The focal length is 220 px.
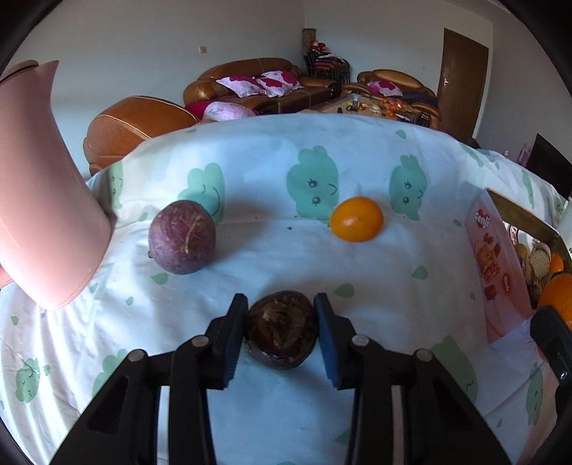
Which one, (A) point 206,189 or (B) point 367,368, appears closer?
(B) point 367,368

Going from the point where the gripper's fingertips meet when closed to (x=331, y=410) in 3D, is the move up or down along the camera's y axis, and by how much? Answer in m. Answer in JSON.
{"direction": "down", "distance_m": 0.052}

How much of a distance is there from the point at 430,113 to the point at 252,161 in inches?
133.28

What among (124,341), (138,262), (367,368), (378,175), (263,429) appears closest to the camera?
(367,368)

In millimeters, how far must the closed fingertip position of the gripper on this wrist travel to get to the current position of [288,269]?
26

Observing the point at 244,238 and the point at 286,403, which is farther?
the point at 244,238

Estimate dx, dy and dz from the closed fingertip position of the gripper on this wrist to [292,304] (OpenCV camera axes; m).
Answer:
(0.007, -0.005, -0.026)

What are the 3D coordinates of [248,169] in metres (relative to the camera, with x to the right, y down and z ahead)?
(-0.026, -0.062, 0.173)

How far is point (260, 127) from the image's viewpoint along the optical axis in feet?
0.574

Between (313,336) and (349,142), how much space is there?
6.18 inches

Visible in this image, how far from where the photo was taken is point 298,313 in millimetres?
101

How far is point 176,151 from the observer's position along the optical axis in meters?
0.172

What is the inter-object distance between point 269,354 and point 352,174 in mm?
153

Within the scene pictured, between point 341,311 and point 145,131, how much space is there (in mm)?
987

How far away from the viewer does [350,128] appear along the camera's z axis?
0.568 feet

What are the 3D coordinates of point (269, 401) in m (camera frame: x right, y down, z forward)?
(-0.005, 0.082, 0.093)

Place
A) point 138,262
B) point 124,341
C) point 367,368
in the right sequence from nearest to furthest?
point 367,368
point 124,341
point 138,262

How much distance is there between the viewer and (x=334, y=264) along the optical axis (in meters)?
0.150

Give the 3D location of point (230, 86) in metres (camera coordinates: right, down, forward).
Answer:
(-0.500, -1.593, 1.737)

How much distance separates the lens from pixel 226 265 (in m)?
0.153

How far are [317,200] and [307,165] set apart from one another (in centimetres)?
3.1

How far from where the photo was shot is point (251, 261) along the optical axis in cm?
15.5

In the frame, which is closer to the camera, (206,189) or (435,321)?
(435,321)

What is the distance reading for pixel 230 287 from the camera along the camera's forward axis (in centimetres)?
14.1

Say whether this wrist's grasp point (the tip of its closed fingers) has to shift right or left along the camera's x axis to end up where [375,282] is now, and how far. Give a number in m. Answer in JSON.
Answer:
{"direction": "right", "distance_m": 0.066}

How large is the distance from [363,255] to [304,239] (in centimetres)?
4.6

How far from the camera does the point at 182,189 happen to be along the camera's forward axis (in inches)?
6.98
